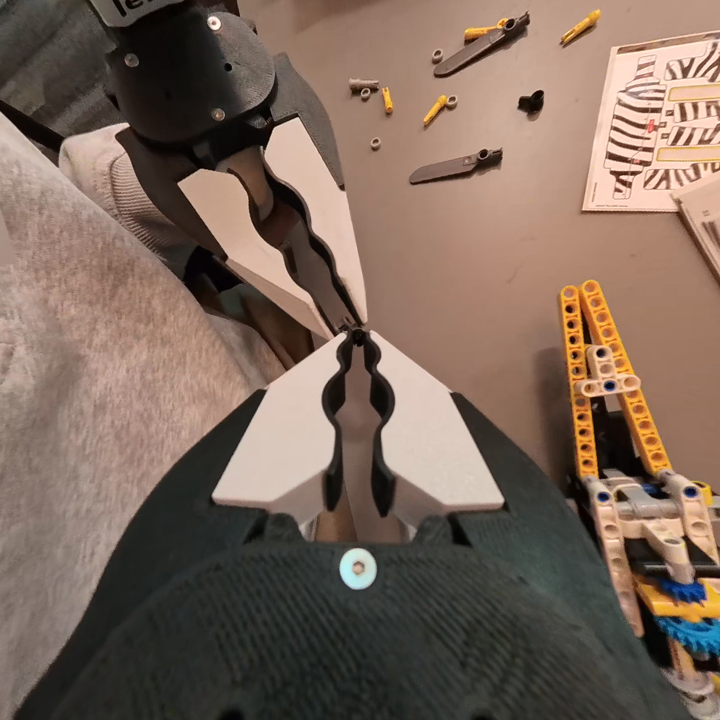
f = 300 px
Input: Is the point at (228,472) at a shallower depth than the point at (489,313)? Format: JSON
Output: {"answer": true}
Input: Looking at this photo, is the point at (329,12) farther from the camera than the point at (572,45)? Format: JSON
Output: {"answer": true}
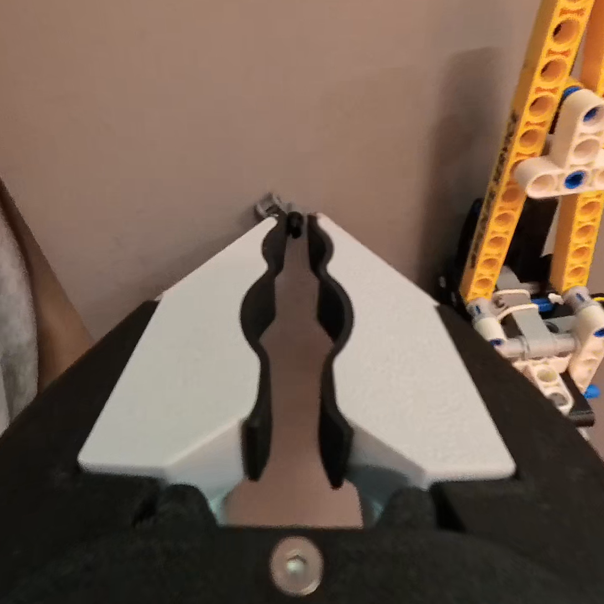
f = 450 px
Input: Is the point at (549,57) at a shallower depth than the point at (155,491)? Format: JSON
Output: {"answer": false}
Input: Looking at this photo, is the point at (190,228) farther from the camera than the point at (445,436)? Format: JSON
Output: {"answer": true}
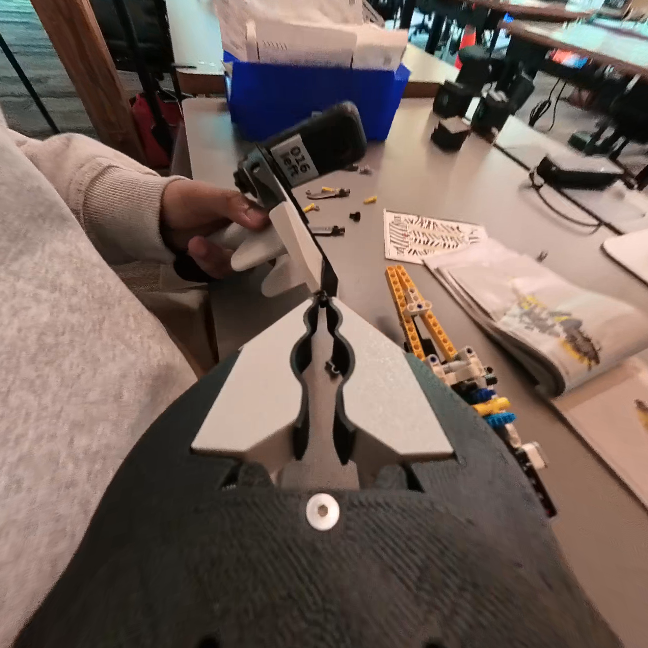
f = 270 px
Input: Is the point at (470,95) at a shallower depth than the point at (116,185)? Format: JSON
Output: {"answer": false}
Input: Looking at this photo, is the point at (644,138) farther from the camera than the point at (641,523)? Format: JSON
Output: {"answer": true}
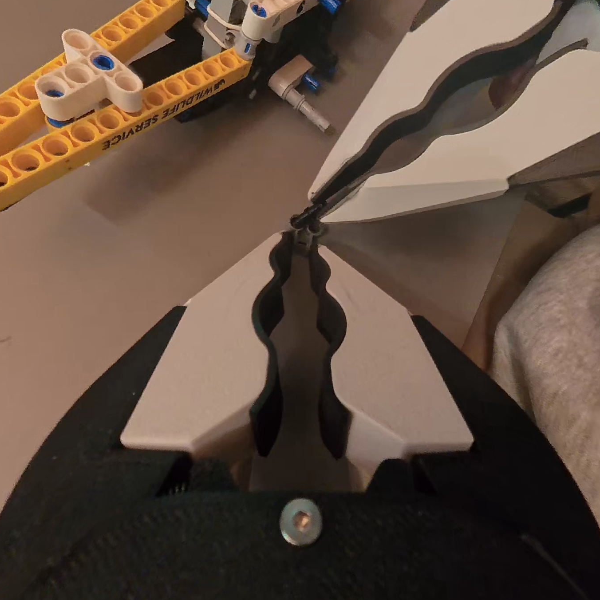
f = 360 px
Input: Is the point at (148,554) at a shallower depth than the point at (258,250)? Format: JSON
Output: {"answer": true}
Input: Looking at this photo, is the point at (321,585) farther from the camera than the point at (235,207)? Format: JSON
Output: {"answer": false}
